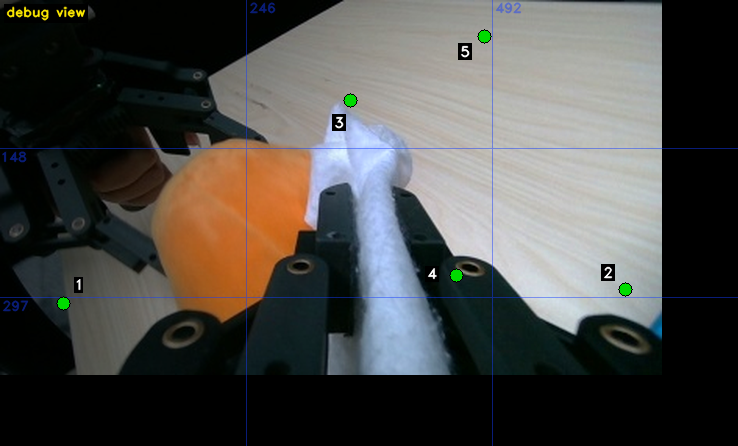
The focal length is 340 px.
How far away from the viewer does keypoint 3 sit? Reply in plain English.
About 380 millimeters from the camera.
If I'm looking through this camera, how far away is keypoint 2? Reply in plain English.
Somewhere near 171 millimeters.
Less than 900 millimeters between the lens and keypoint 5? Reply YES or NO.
YES.
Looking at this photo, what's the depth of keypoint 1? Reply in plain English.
I'd estimate 1233 millimeters.
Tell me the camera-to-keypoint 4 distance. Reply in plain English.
Somewhere near 66 millimeters.
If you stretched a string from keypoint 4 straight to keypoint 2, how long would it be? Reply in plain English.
About 167 millimeters.
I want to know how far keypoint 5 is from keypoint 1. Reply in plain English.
Close to 1553 millimeters.
